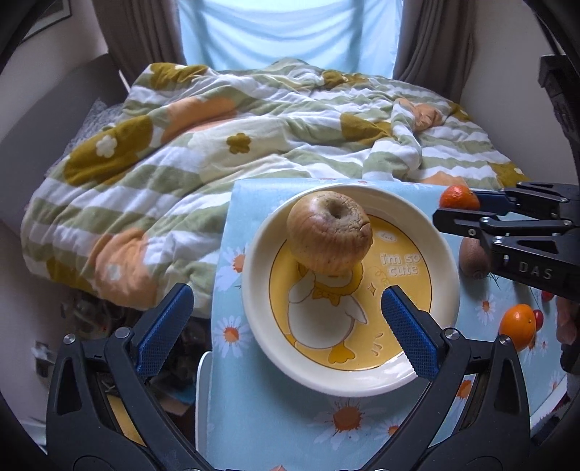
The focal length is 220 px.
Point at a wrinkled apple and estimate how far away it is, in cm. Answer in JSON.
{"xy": [329, 232], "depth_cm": 15.5}
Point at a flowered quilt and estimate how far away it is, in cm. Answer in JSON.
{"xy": [254, 145], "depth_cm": 56.7}
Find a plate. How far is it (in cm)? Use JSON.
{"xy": [254, 290], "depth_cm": 17.2}
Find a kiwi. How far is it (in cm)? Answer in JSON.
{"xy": [473, 263], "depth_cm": 17.6}
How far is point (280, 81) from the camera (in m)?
0.711
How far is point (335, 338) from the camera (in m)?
0.168
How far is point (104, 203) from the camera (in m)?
0.448
